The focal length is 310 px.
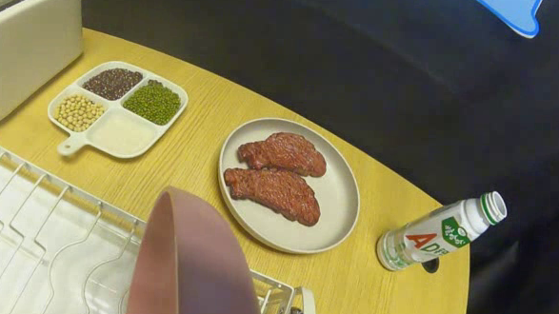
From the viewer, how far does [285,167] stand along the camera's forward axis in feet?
1.302

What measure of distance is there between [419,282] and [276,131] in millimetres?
324

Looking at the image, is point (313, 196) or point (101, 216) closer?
point (101, 216)

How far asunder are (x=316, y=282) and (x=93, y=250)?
245mm

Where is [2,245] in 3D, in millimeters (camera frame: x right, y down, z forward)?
(-262, 85, 199)

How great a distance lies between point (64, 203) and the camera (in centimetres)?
25.7

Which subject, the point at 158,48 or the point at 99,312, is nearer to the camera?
the point at 99,312

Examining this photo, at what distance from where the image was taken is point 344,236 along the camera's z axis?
1.163 ft

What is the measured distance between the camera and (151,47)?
0.494 m

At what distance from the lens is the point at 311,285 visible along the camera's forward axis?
0.323m

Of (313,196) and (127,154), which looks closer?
(127,154)

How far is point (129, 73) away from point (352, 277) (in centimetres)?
44.2

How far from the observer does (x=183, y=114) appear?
41.5cm

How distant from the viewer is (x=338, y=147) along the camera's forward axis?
49.6 cm

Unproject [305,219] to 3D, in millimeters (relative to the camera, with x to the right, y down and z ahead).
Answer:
(31, 82, 358)

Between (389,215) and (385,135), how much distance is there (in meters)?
0.157

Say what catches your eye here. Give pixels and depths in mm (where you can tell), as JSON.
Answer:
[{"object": "bottle", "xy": [439, 232], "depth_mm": 311}, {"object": "pink plate", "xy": [201, 304]}]

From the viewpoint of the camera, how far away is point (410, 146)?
51.1cm
